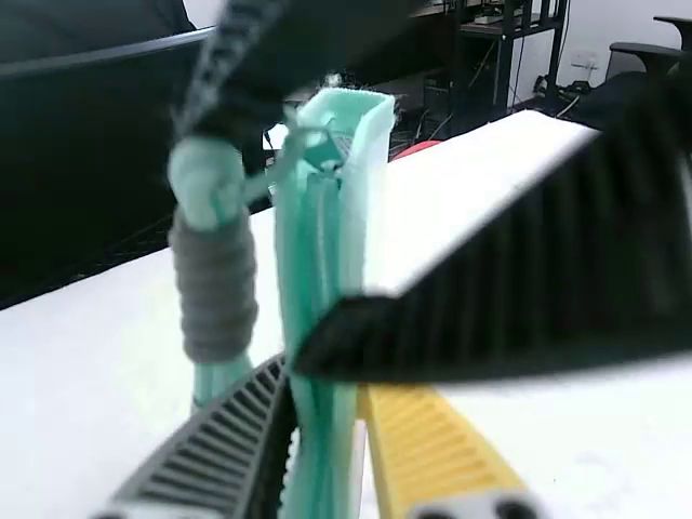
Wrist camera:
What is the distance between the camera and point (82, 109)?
563 mm
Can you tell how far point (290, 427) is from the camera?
111 mm
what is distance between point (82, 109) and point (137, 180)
134 mm
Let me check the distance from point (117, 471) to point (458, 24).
2003 mm
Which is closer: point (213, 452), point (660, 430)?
point (213, 452)
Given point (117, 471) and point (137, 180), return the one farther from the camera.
point (137, 180)
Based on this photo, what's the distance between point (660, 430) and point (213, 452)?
284 mm
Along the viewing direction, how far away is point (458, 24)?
1907 mm
